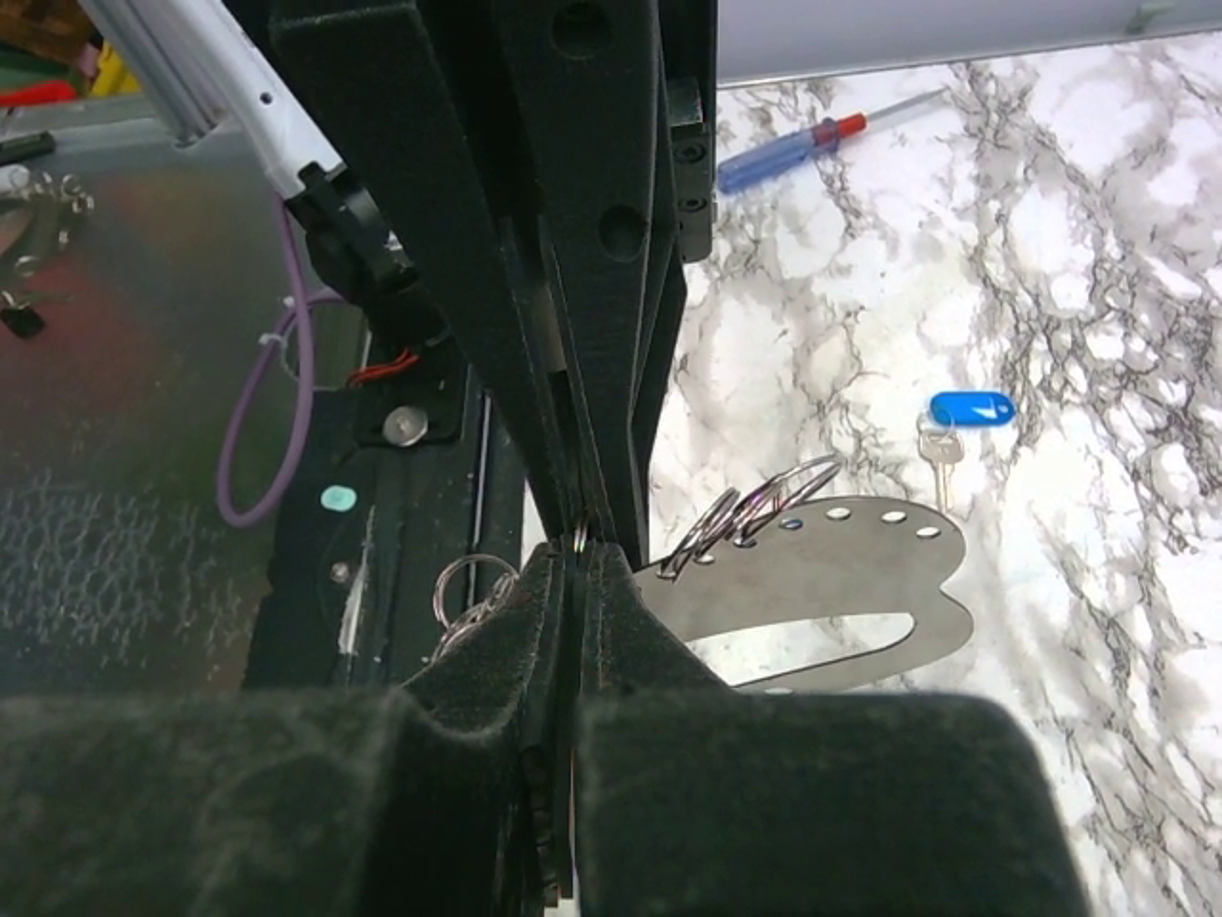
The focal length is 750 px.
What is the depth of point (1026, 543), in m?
0.399
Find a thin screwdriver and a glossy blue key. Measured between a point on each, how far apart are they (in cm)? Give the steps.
Thin screwdriver: pixel (770, 161), depth ≈ 55.5 cm
Glossy blue key: pixel (951, 409), depth ≈ 43.8 cm
Offset across the image ≈ 21.0 cm
Depth offset = 55.5 - 43.8 = 11.7 cm
Distance = √(offset across the image² + depth offset²) = √(21.0² + 11.7²) = 24.0 cm
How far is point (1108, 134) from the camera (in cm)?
53.9
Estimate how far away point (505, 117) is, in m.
0.114
